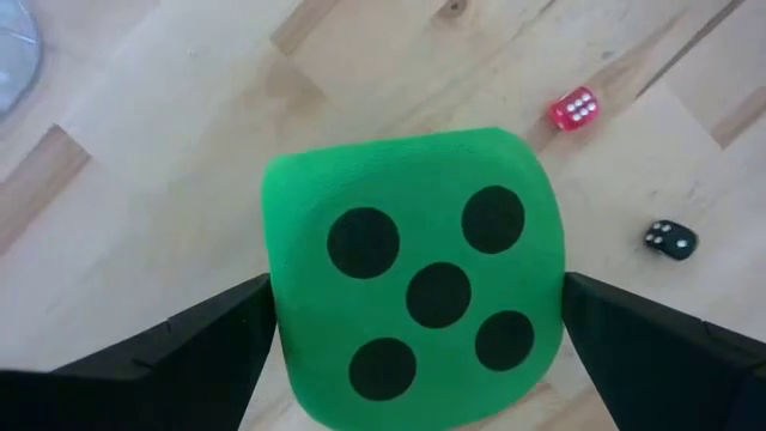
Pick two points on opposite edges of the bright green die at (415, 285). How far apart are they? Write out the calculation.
Physical span ≈ 7.4 cm
Edge pixels: (276, 302), (564, 267)
Span in pixels = √((564 − 276)² + (302 − 267)²) = 290 px
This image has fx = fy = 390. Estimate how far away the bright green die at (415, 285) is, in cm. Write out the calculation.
Depth = focal length × physical span ÷ span in pixels = 390 × 7.4 ÷ 290 = 10.0 cm
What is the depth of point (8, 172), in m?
0.179
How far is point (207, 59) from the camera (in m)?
0.170
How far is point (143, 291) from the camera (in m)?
0.185
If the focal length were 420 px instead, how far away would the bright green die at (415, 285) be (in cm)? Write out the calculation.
Depth = focal length × physical span ÷ span in pixels = 420 × 7.4 ÷ 290 = 10.7 cm
